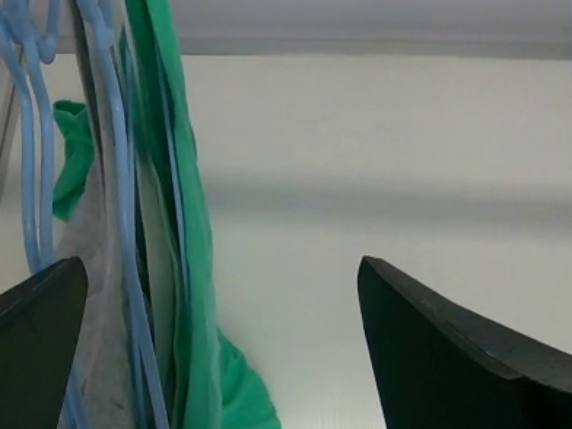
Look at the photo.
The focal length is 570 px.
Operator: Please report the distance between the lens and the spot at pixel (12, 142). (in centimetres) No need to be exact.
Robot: The camera is 60 centimetres from the spot at pixel (12, 142).
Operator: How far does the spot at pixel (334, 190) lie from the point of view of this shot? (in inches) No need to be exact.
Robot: Close to 24 inches.
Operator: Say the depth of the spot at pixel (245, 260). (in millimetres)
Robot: Estimated at 572 millimetres.
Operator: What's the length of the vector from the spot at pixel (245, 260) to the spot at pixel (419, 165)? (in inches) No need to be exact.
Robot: Estimated: 8 inches.
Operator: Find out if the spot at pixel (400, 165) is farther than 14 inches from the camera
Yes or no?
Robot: yes
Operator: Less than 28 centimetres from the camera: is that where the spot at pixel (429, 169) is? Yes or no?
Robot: no
